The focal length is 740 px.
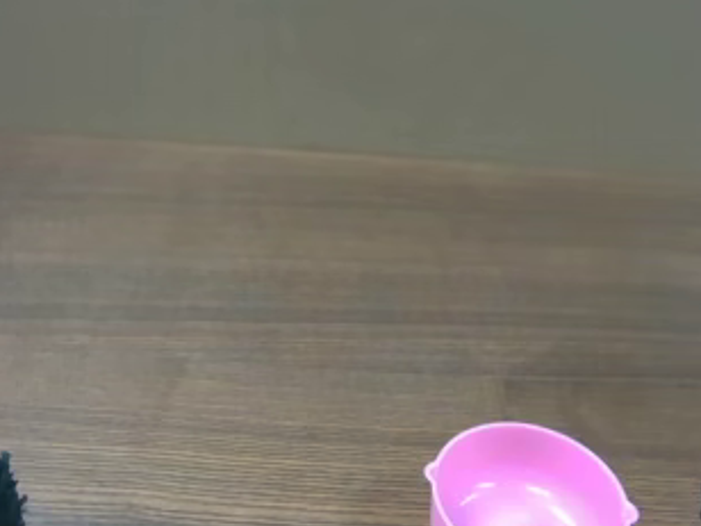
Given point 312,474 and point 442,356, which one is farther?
point 442,356

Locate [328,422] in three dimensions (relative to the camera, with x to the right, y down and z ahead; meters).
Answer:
(-0.010, 0.074, 0.346)

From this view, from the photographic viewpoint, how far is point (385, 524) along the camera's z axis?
0.976 feet

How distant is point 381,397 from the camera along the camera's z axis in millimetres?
361

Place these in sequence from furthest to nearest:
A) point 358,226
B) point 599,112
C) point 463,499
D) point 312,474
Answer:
point 599,112, point 358,226, point 312,474, point 463,499

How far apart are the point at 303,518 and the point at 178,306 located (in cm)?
16.1

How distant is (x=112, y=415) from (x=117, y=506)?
0.053m

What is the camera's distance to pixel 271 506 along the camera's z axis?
11.92 inches

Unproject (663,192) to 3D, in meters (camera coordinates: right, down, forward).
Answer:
(0.252, -0.057, 0.581)

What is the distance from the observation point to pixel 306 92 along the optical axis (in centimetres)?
59.3

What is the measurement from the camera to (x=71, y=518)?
294 millimetres

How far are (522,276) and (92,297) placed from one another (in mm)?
256

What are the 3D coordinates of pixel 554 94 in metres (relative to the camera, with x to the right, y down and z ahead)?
(0.165, -0.136, 0.587)

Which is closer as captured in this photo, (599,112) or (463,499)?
(463,499)

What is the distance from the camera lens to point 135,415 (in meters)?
0.343

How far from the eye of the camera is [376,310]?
42.3cm

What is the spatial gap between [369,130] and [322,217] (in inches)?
5.10

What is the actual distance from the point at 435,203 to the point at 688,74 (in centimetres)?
23.6

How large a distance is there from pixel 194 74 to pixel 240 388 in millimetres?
317

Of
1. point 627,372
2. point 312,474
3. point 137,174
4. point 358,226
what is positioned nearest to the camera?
point 312,474

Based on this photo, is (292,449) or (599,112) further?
(599,112)

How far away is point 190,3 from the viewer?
21.99 inches

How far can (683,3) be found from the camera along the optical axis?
1.785ft
